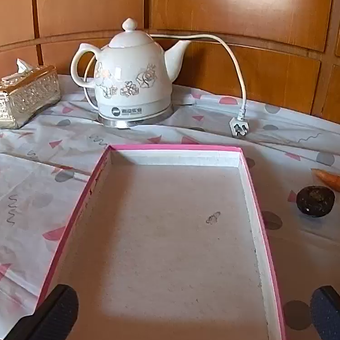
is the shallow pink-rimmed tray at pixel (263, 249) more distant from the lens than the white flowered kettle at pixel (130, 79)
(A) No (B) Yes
(A)
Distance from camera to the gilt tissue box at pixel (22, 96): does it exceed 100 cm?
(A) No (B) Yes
(A)
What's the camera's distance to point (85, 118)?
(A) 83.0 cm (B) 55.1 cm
(B)
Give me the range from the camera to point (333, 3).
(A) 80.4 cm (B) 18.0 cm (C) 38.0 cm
(C)
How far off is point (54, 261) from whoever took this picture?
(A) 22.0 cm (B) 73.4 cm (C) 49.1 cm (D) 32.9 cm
(A)
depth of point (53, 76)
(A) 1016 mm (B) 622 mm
(B)
